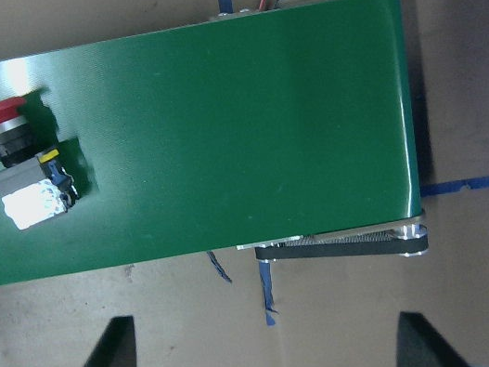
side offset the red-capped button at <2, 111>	left: 6.2 in
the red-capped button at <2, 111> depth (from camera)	10.7 in
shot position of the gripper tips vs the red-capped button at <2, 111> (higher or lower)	lower
